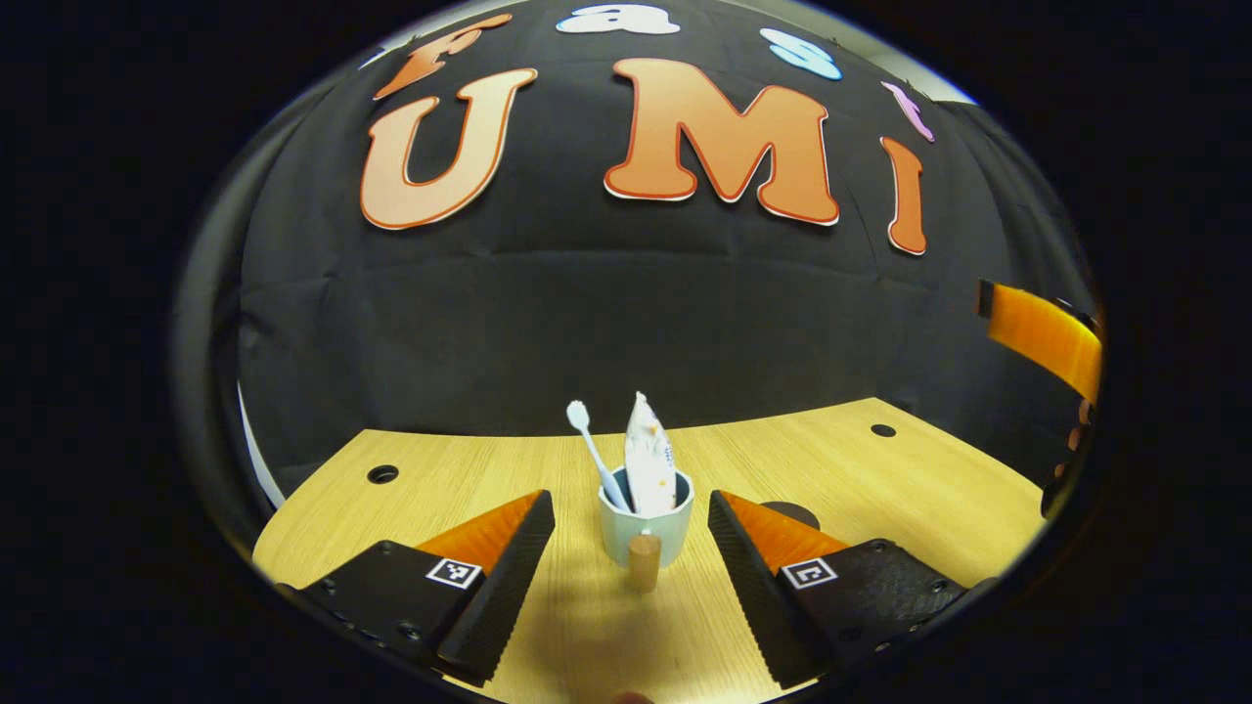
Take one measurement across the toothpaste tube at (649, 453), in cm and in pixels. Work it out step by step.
Physical span ≈ 3.6 cm
Edges: (624, 458), (671, 450)
Span in pixels = √((671 - 624)² + (458 - 450)²) = 48 px
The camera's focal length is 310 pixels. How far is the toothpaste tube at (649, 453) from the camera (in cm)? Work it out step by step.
Depth = focal length · physical span / span in pixels = 310 · 3.6 / 48 = 23.2 cm
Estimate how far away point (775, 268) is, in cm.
41.9
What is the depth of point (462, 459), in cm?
43.2
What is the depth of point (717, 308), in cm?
44.0
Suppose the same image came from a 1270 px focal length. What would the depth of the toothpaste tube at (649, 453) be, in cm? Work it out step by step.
Depth = focal length · physical span / span in pixels = 1270 · 3.6 / 48 = 95.2 cm
